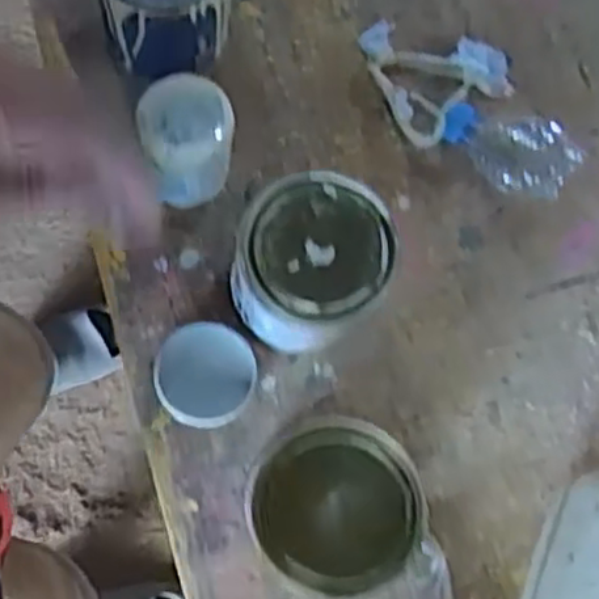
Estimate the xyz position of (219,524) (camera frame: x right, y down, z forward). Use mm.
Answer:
(-63, 171, 671)

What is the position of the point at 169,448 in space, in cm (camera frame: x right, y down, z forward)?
(-10.5, 11.8, 69.1)

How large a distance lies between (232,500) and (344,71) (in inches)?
14.57

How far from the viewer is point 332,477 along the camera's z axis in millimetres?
582

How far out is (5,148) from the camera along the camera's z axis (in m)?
0.359

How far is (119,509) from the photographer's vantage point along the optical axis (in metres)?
1.464

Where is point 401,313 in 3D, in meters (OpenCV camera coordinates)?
(0.080, 0.010, 0.723)

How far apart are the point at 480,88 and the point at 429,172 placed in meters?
0.084

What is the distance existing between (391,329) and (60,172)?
397 mm

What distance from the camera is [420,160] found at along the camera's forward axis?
2.433ft

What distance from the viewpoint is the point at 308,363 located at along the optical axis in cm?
70.4

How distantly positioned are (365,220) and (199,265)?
0.176 m

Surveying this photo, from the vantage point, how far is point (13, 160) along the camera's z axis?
364 millimetres

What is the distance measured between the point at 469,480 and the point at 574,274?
0.624 feet

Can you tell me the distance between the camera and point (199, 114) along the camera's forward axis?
23.94 inches

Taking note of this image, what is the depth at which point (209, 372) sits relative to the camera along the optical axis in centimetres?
67.6

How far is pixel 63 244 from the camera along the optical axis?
1.514m

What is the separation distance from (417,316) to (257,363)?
13.6cm
